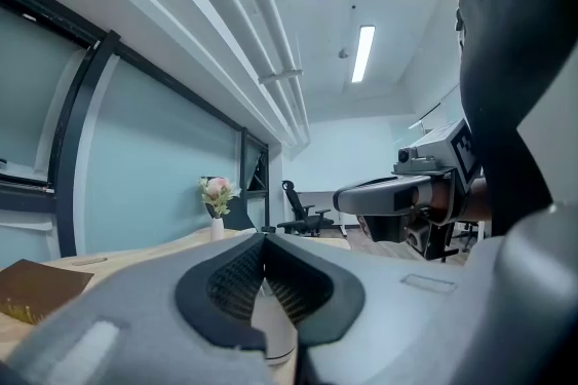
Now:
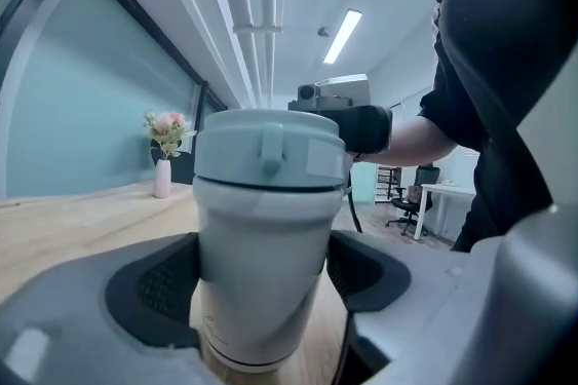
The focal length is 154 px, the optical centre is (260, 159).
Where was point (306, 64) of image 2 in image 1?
[335, 88]
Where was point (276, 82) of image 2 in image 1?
[309, 113]
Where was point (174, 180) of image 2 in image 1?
[226, 228]
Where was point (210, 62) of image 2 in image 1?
[245, 112]
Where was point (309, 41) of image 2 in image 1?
[332, 66]
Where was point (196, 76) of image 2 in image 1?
[235, 125]
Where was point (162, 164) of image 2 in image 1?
[216, 222]
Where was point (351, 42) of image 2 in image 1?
[374, 55]
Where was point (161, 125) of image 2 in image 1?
[212, 191]
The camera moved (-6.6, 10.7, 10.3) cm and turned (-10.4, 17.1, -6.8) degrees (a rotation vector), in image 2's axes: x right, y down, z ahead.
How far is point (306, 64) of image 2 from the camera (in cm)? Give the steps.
In image 1: (335, 88)
Lens distortion: too large to triangulate
Depth ≈ 326.4 cm
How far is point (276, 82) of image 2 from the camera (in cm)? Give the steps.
In image 1: (309, 113)
Lens distortion: small
Corrected for the turn = (309, 113) rotated by (10.4, -17.1, 6.8) degrees = (270, 88)
Parallax in x = 270 - 276 = -6 px, too small to triangulate
Depth ≈ 358.4 cm
